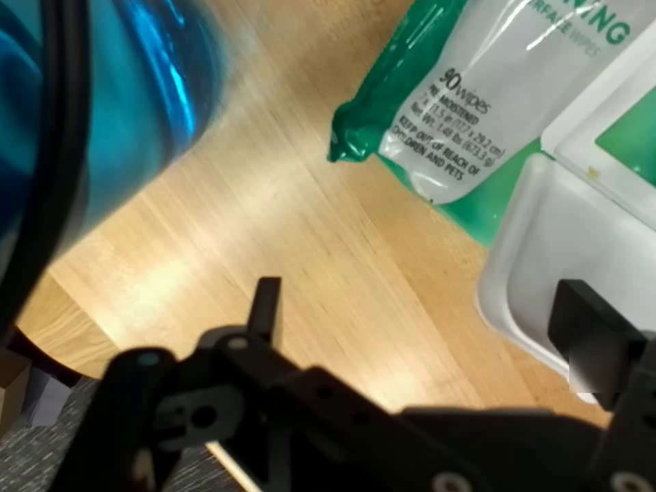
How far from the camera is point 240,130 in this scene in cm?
23.9

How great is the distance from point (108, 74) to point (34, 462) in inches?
103.01

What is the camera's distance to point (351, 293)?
274 millimetres

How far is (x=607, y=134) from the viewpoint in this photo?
0.539 feet

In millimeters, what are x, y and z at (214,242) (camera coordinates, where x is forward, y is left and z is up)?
(273, 62, 2)

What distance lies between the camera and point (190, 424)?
0.11 meters

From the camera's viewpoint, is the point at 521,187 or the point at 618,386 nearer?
the point at 618,386

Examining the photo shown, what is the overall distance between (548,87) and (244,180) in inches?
5.78

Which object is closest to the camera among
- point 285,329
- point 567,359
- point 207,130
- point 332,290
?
point 567,359

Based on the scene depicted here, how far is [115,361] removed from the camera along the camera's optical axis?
0.11 metres

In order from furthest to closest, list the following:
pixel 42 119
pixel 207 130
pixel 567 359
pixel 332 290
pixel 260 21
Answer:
pixel 332 290 > pixel 207 130 > pixel 260 21 > pixel 567 359 > pixel 42 119

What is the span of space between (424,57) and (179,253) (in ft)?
0.57

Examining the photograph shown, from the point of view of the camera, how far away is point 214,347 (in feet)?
0.37

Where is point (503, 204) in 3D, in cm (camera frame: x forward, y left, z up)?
(18.1, -6.4, 1.5)

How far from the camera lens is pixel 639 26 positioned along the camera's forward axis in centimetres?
14.6

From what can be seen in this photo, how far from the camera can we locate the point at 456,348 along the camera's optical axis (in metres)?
0.28

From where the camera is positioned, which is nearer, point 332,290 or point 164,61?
point 164,61

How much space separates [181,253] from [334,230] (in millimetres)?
89

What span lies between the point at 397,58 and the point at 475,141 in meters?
0.04

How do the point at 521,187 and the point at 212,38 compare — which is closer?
the point at 521,187

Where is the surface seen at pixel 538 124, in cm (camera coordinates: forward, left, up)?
(16.4, -6.9, 4.0)

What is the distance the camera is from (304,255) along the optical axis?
268mm

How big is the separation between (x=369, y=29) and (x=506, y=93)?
7.6 centimetres
